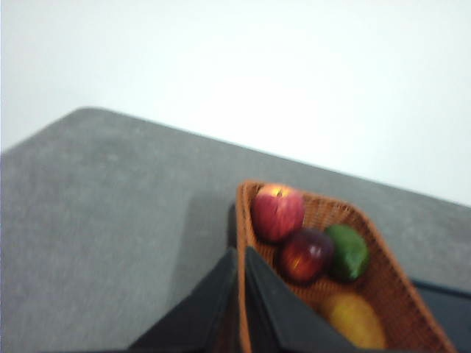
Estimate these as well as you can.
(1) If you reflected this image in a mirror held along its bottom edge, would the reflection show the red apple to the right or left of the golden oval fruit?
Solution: Left.
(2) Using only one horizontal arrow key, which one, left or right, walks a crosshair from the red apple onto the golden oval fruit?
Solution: Right.
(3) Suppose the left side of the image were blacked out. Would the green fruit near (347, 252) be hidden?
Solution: No.
